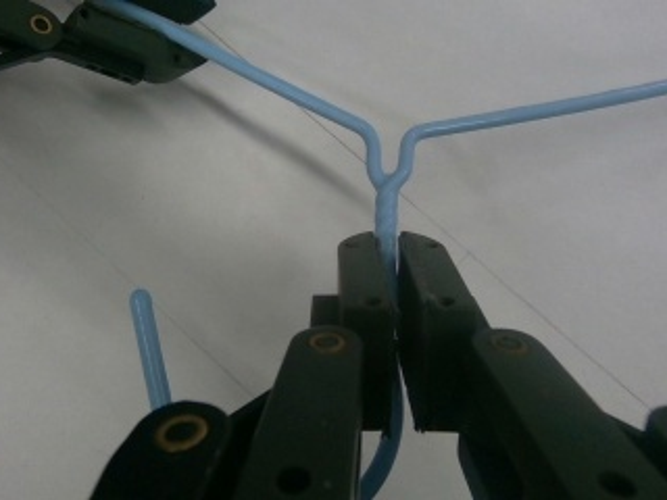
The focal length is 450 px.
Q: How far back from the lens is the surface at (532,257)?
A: 0.162 m
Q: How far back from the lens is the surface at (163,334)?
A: 0.171 m
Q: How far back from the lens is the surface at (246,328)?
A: 0.169 m
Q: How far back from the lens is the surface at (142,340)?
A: 0.169 m
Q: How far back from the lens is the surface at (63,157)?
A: 0.176 m
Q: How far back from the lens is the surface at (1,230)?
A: 0.177 m
